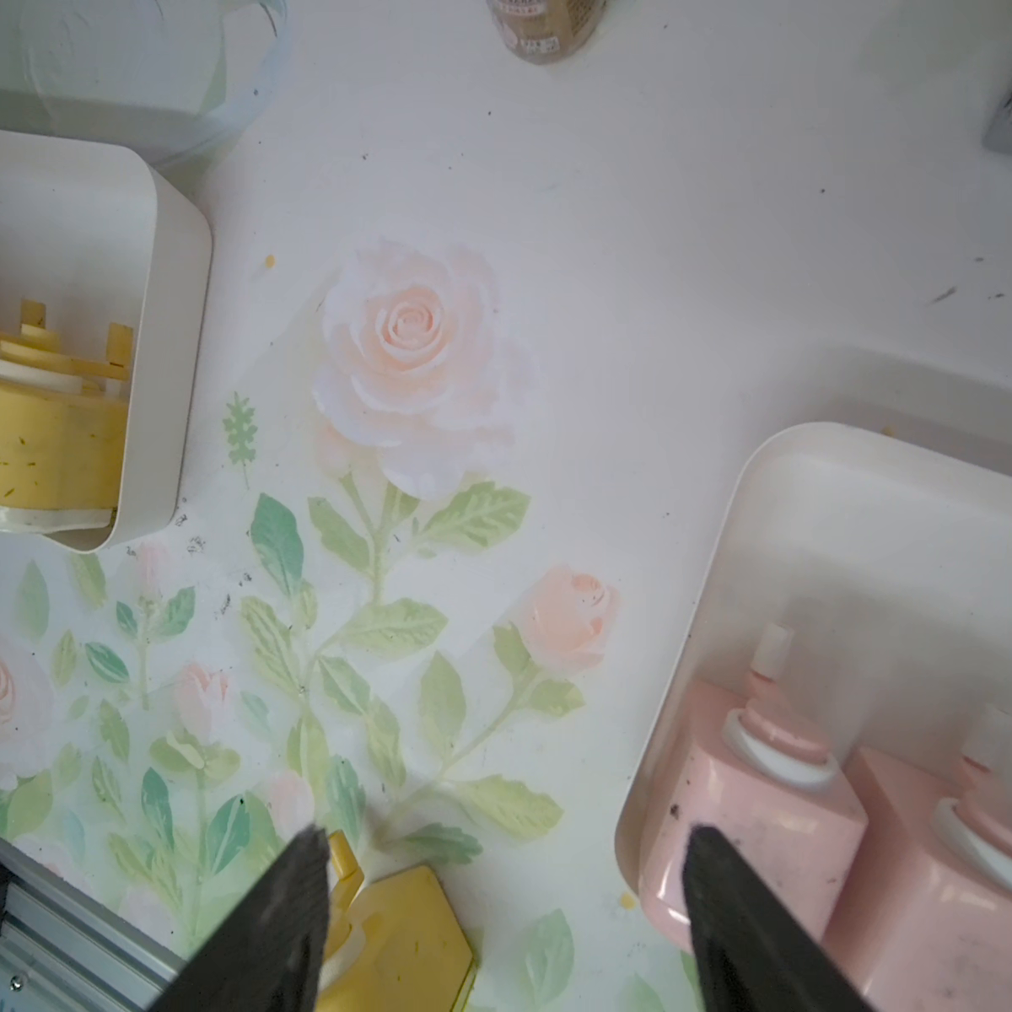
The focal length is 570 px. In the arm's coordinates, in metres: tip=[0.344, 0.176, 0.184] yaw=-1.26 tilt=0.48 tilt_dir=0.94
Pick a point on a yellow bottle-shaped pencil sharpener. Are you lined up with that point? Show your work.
Yellow bottle-shaped pencil sharpener: pixel (400, 960)
Where the gripper would land: (619, 616)
Offset right in the image ≈ -0.089 m
Offset up in the image ≈ -0.142 m
Image right, in the arm's axes = (cos(yaw), sin(yaw)) = (cos(-1.26), sin(-1.26)) = (0.306, -0.952)
Image up, in the arm's axes = (-sin(yaw), cos(yaw)) = (0.952, 0.306)
Move = offset right × image right + offset up × image up = -0.089 × (0.306, -0.952) + (-0.142) × (0.952, 0.306) = (-0.162, 0.041) m
Goal = tip + move = (0.344, 0.176) + (-0.162, 0.041) = (0.182, 0.217) m
Length of the move = √((-0.162)² + 0.041²) = 0.167 m
Lined up (within 0.02 m)? 0.167 ≥ 0.02, so no
